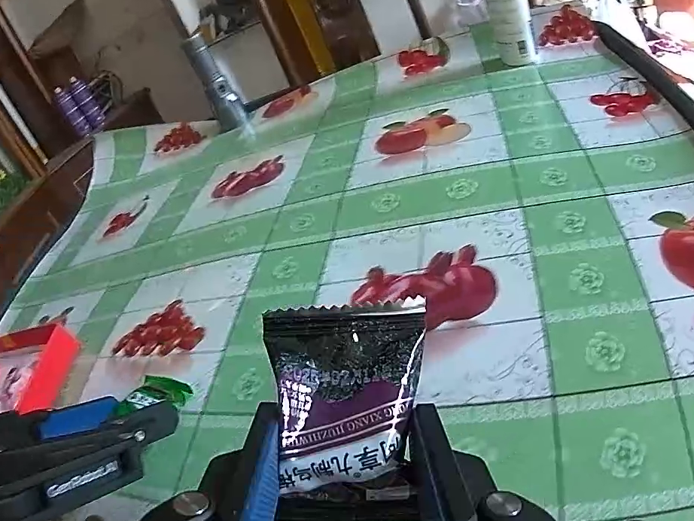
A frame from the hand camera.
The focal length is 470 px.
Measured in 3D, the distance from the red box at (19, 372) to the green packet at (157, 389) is 18.1 cm.
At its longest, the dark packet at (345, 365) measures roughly 5.0 cm.
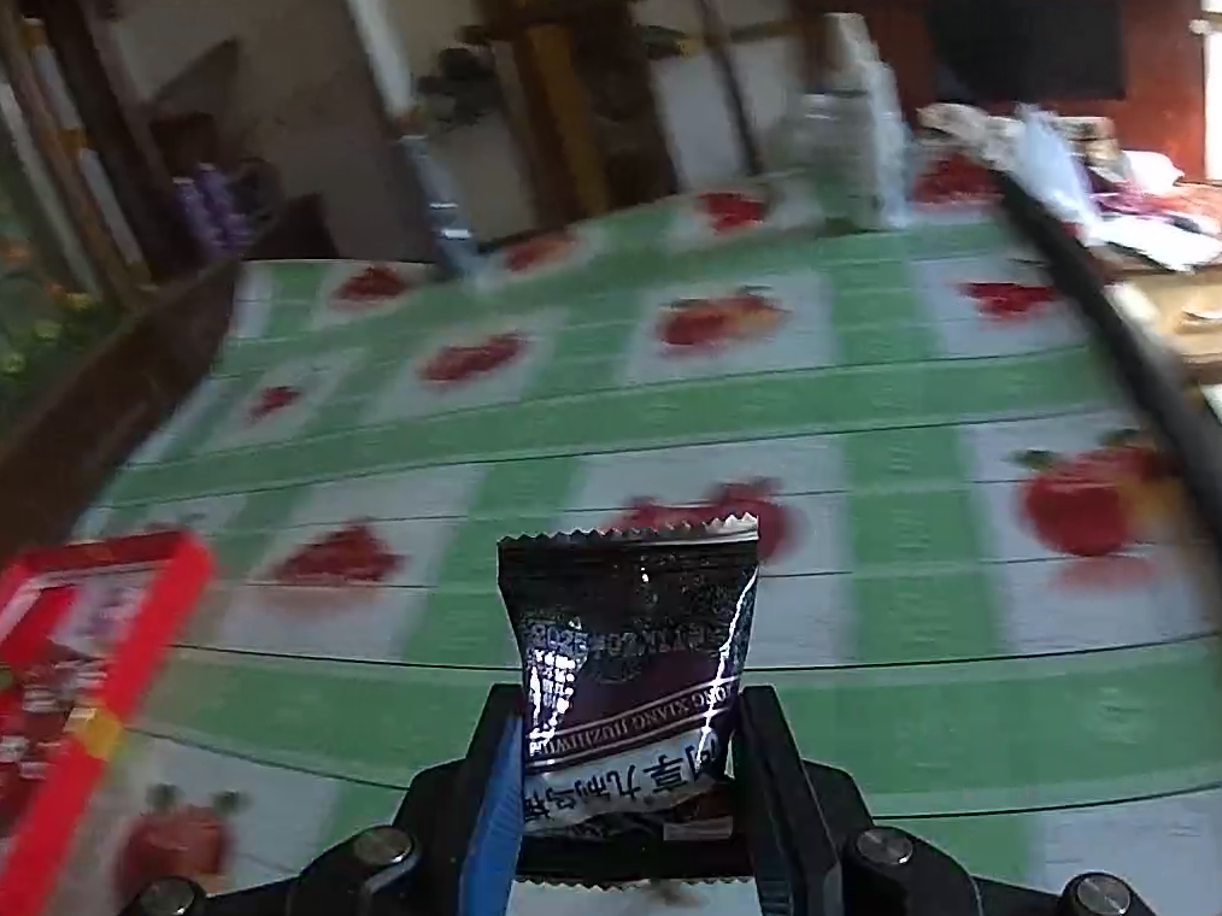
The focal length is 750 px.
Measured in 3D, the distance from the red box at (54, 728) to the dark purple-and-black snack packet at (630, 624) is 36.9 cm.
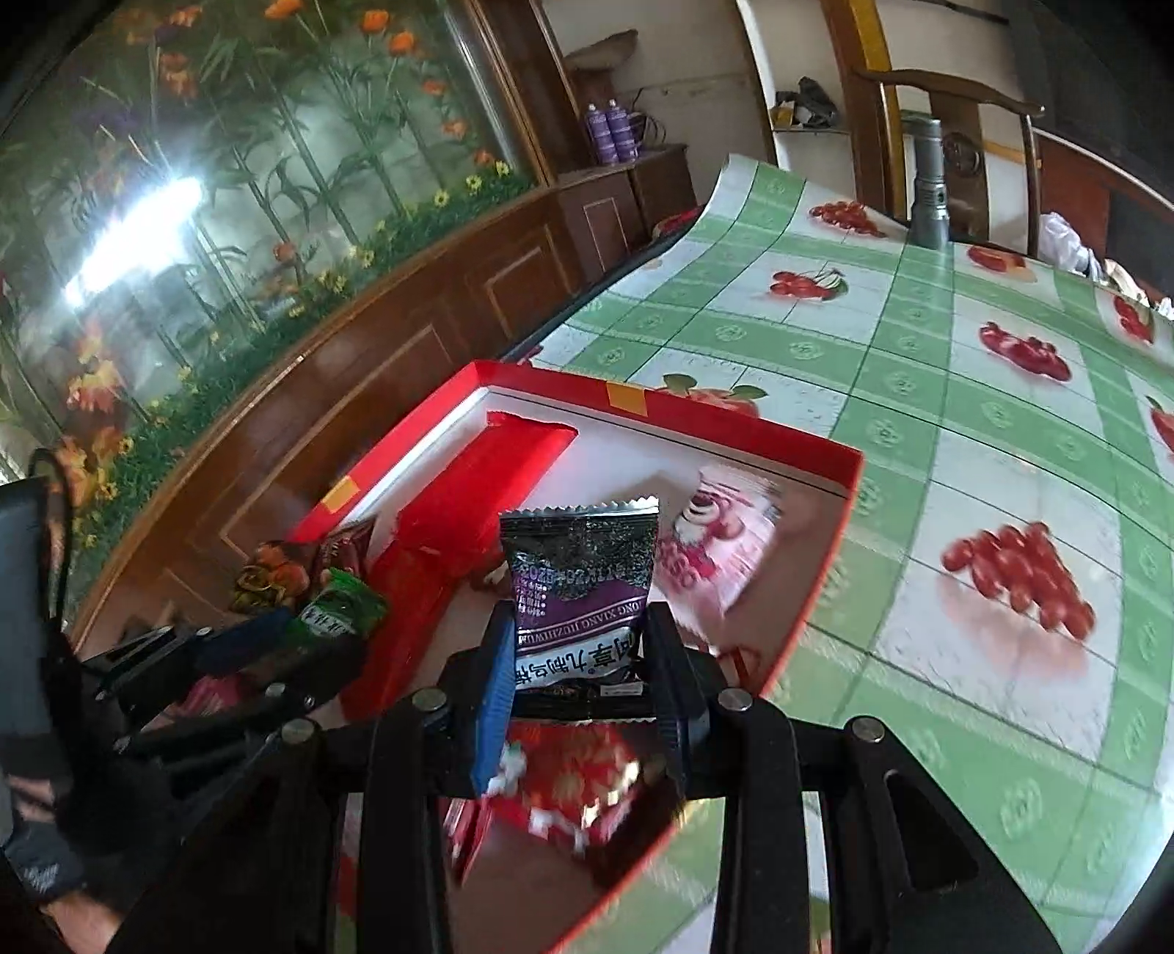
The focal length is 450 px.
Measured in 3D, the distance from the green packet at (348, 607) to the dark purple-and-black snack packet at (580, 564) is 11.9 cm.
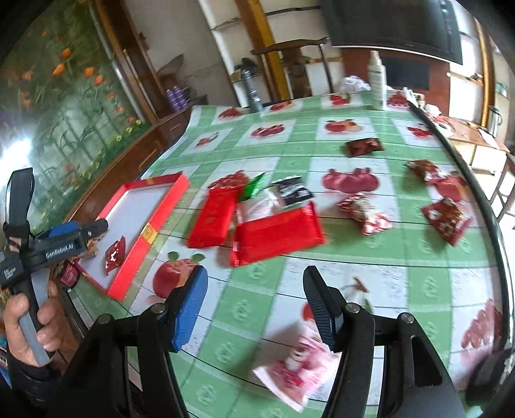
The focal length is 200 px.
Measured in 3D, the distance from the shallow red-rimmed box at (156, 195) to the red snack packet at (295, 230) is 32.1 cm.
